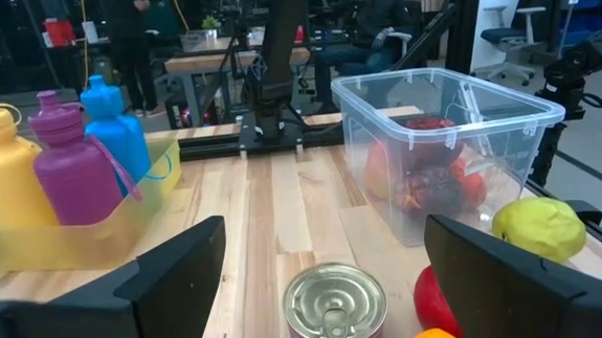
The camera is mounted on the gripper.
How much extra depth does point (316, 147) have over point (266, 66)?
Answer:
11.2 centimetres
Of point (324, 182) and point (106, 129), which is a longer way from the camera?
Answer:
Point (324, 182)
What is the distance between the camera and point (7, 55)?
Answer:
412.9 centimetres
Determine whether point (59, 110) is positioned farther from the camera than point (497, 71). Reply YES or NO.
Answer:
NO
